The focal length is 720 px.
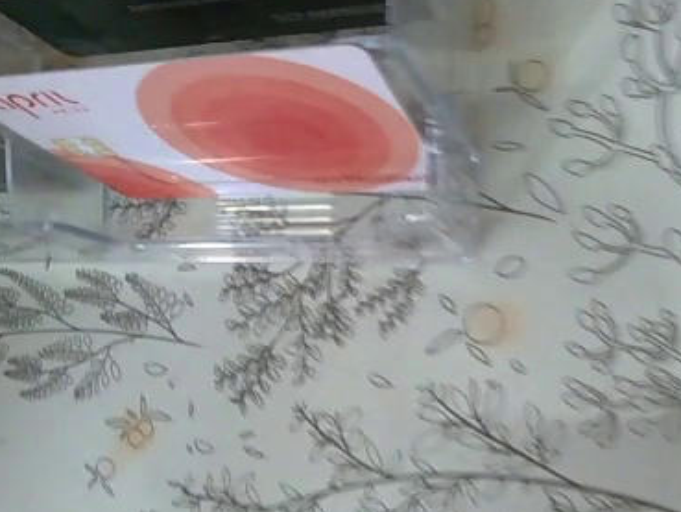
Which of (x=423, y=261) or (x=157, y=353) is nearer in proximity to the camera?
(x=423, y=261)

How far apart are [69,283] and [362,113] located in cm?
11.0

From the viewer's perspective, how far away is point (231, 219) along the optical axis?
183 millimetres

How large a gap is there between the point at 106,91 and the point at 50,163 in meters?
0.047

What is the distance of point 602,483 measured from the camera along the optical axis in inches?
5.62

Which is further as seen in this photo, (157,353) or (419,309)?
(157,353)

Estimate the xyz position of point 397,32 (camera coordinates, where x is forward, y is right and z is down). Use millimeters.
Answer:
(112, 9, -34)

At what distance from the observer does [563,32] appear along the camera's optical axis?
153mm

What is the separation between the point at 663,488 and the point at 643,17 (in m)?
0.098

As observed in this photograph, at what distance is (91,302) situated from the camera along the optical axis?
0.657ft

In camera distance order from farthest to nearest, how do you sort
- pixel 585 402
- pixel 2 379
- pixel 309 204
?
pixel 2 379
pixel 309 204
pixel 585 402

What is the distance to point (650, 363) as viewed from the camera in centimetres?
14.1

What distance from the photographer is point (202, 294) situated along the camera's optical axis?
18.6 cm

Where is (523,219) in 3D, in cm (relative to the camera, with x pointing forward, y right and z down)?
(15.4, 4.0, -0.8)

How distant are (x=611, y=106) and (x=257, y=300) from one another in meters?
0.093

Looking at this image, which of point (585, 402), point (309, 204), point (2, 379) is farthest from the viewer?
point (2, 379)

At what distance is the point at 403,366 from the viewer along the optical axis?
16.3 cm

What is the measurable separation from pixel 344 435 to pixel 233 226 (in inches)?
2.27

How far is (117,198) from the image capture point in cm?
19.8

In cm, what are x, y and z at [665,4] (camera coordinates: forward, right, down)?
(14.4, 6.7, -5.2)

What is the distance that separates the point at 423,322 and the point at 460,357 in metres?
0.012

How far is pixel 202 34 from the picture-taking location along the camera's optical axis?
0.508 ft
